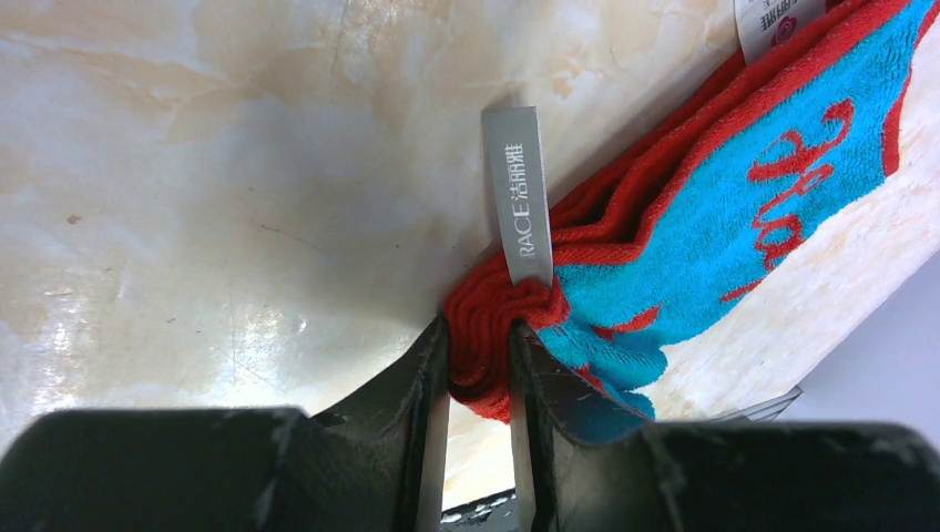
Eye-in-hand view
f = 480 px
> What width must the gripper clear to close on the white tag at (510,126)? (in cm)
1.3 centimetres
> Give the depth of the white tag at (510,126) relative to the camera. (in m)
0.112 metres
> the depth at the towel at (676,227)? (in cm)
16.2 centimetres
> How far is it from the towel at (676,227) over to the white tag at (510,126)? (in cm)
8.0 centimetres
